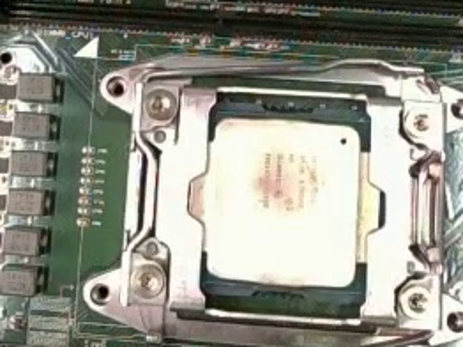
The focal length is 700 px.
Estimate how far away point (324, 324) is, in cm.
17.9
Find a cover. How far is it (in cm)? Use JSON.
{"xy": [419, 179], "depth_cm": 18.3}
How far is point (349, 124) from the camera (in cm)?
18.6
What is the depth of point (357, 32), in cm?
19.2
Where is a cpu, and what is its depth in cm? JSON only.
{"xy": [281, 190], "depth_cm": 18.2}
